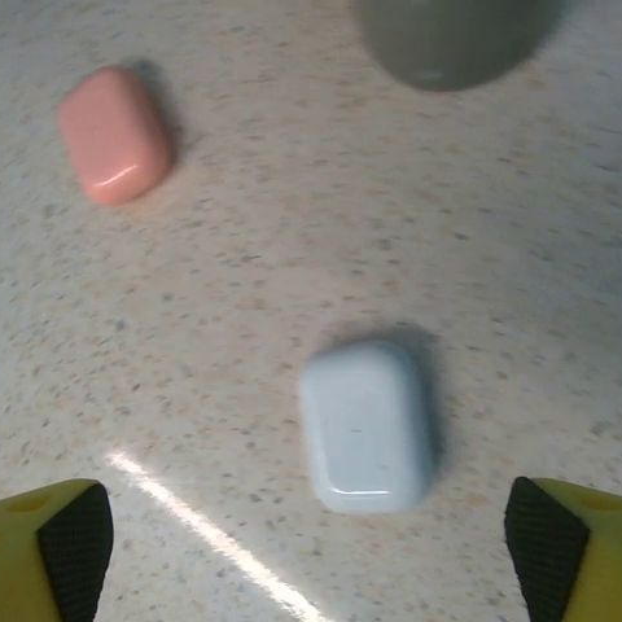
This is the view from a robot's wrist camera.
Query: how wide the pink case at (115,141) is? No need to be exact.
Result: approximately 4 centimeters
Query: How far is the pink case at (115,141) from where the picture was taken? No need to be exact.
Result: approximately 22 centimeters
